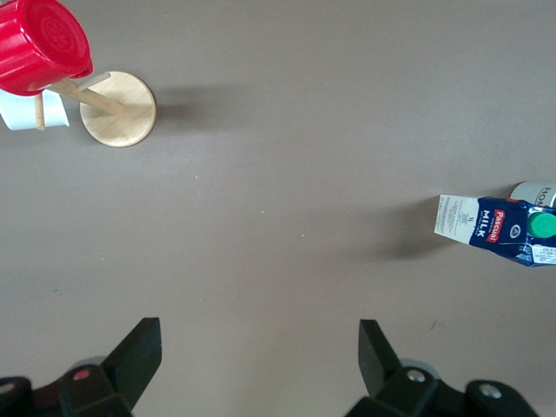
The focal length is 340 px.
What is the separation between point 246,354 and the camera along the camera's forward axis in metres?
0.634

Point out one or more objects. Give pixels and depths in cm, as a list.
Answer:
- red cup (42, 43): 28.4 cm

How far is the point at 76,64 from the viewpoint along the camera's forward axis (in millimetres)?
313

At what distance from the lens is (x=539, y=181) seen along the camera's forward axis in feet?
1.981

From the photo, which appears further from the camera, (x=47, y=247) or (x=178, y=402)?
(x=178, y=402)

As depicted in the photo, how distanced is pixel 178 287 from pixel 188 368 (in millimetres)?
162

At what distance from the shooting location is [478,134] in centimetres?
59.3

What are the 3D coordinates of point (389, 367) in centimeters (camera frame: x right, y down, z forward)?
(3.7, 5.3, 11.4)

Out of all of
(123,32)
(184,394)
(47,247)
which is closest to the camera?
(123,32)

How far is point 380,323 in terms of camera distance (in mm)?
630

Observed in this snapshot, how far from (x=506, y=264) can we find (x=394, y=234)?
22.1cm

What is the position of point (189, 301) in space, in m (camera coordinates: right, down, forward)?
(-0.168, 0.164, 0.620)

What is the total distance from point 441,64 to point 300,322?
0.524m

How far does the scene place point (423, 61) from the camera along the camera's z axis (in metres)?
0.577

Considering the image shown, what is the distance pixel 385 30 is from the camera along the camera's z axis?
1.871 ft

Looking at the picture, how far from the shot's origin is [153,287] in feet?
2.020

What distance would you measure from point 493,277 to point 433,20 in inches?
18.62

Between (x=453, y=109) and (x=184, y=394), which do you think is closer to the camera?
(x=453, y=109)
